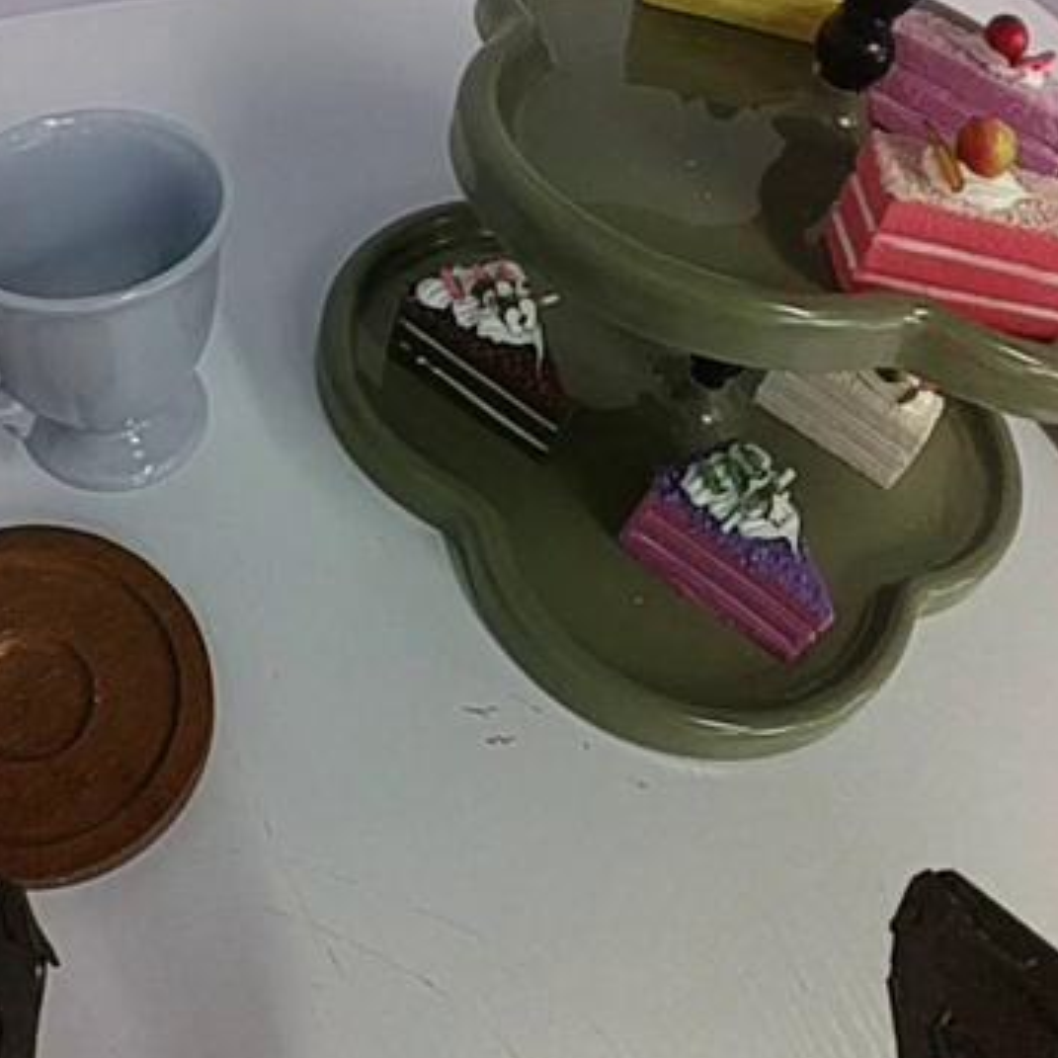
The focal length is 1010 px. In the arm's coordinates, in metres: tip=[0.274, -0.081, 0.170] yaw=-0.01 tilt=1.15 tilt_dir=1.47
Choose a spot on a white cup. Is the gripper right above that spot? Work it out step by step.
White cup: pixel (81, 220)
Where the gripper would land: (350, 1055)
Offset right in the picture ≈ -0.107 m
Offset up in the picture ≈ 0.222 m
Picture right, in the arm's axes = (cos(yaw), sin(yaw)) = (cos(-0.01), sin(-0.01)) = (1.000, -0.010)
Picture up, in the arm's axes = (-sin(yaw), cos(yaw)) = (0.010, 1.000)
Move = offset right × picture right + offset up × picture up = -0.107 × (1.000, -0.010) + 0.222 × (0.010, 1.000) = (-0.105, 0.223) m
Target = tip + move = (0.274, -0.081) + (-0.105, 0.223) = (0.169, 0.142) m
Distance to move = √((-0.105)² + 0.223²) = 0.246 m
Lined up (within 0.02 m)? 0.246 ≥ 0.02, so no
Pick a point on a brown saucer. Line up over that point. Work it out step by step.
Brown saucer: pixel (31, 677)
Where the gripper would land: (350, 1055)
Offset right in the picture ≈ -0.099 m
Offset up in the picture ≈ 0.095 m
Picture right, in the arm's axes = (cos(yaw), sin(yaw)) = (cos(-0.01), sin(-0.01)) = (1.000, -0.010)
Picture up, in the arm's axes = (-sin(yaw), cos(yaw)) = (0.010, 1.000)
Move = offset right × picture right + offset up × picture up = -0.099 × (1.000, -0.010) + 0.095 × (0.010, 1.000) = (-0.098, 0.096) m
Target = tip + move = (0.274, -0.081) + (-0.098, 0.096) = (0.176, 0.015) m
Distance to move = √((-0.098)² + 0.096²) = 0.137 m
Already lined up (within 0.02 m)? 0.137 ≥ 0.02, so no
